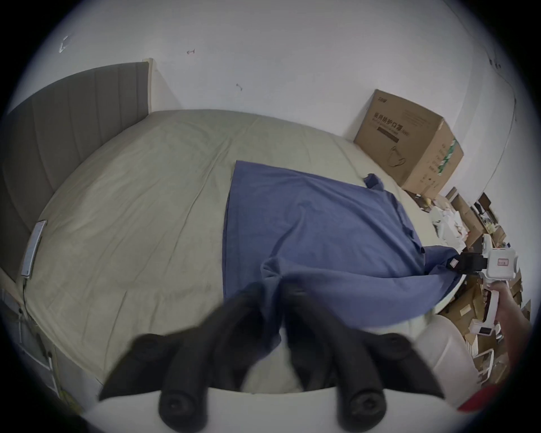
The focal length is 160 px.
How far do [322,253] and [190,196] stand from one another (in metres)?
0.265

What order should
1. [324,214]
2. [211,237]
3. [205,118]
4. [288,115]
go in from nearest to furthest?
1. [211,237]
2. [324,214]
3. [205,118]
4. [288,115]

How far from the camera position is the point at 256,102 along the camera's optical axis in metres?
0.829

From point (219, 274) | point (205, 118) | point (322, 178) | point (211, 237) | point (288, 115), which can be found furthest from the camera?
point (288, 115)

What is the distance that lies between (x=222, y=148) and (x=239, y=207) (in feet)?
0.859

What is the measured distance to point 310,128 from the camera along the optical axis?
921mm

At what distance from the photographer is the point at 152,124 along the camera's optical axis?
1.749 feet

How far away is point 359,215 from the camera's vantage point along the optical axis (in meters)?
0.352

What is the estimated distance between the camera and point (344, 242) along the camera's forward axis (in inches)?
11.18

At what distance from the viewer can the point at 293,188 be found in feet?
1.171

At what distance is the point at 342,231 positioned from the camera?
11.90 inches

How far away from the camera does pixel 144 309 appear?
0.457ft

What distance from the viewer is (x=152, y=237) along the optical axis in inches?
8.24

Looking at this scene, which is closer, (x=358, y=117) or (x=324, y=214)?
(x=324, y=214)

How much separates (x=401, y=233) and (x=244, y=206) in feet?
1.412

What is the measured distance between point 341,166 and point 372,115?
76.8cm

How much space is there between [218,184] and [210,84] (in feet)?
2.787

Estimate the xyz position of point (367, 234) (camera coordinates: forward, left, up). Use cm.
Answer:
(31.9, -22.0, -3.9)

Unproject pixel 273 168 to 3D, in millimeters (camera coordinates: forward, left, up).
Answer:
(410, -7, 129)

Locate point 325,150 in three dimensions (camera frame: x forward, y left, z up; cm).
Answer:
(65.6, -24.6, 29.9)

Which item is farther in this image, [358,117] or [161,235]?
[358,117]

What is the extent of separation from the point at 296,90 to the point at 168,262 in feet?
3.578
